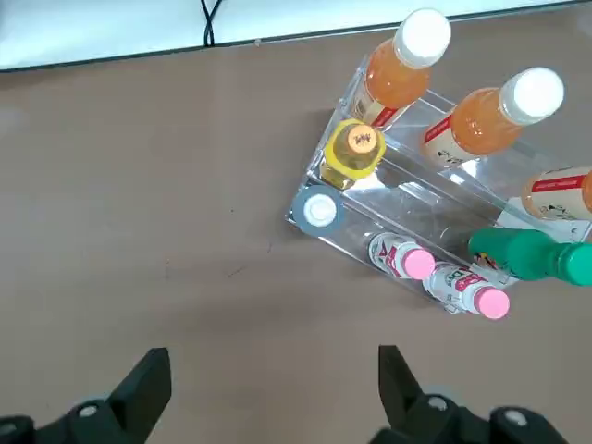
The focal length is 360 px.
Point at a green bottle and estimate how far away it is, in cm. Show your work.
Location: (529, 254)
Endpoints: (528, 279), (533, 229)
Span in the image = √((533 - 528)² + (279 - 229)²) = 50 px
Actual span ≈ 6.1 cm
Distance from the camera = focal length × actual span / span in the image = 360 × 6.1 / 50 = 43.9 cm
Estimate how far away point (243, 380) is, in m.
0.661
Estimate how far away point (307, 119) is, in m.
0.650
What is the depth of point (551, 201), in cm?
40.6
